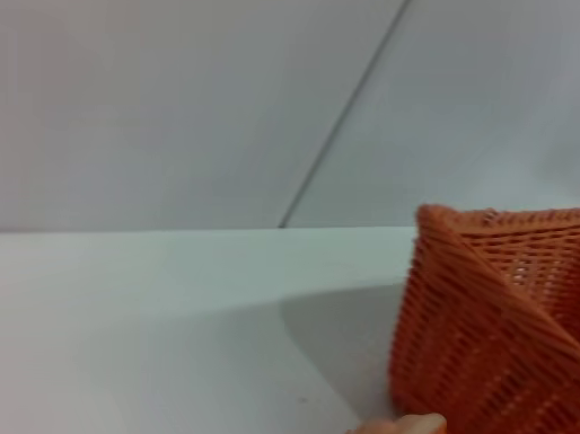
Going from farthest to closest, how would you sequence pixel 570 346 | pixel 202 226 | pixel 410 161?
pixel 410 161, pixel 202 226, pixel 570 346

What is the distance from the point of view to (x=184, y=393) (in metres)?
0.286

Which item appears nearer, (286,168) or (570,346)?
(570,346)

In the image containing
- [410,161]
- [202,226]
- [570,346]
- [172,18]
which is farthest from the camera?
[410,161]

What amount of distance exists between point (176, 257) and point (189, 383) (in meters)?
0.093

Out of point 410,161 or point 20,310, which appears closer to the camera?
point 20,310

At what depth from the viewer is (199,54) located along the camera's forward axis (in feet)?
1.067

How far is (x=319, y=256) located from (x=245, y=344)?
0.417 feet

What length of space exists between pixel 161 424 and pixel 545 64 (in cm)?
39.8

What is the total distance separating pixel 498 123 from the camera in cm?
53.5

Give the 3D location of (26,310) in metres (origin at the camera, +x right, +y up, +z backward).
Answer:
(-0.110, -0.039, -0.286)

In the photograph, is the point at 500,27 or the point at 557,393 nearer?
the point at 557,393

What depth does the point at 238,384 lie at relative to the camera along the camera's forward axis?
30.7 centimetres

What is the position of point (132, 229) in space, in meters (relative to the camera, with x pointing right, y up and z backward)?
(-0.085, -0.007, -0.371)

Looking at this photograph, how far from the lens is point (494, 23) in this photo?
44.9 cm

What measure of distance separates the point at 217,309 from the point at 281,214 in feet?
0.374

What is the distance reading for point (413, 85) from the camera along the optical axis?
439mm

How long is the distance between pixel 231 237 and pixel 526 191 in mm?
345

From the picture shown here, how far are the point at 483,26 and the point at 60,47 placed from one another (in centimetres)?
27.4

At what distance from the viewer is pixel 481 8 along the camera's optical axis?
43.0 cm

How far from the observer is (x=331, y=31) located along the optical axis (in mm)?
366

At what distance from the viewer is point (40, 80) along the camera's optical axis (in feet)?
0.938

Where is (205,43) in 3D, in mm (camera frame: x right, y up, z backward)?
(-39, 81, -323)
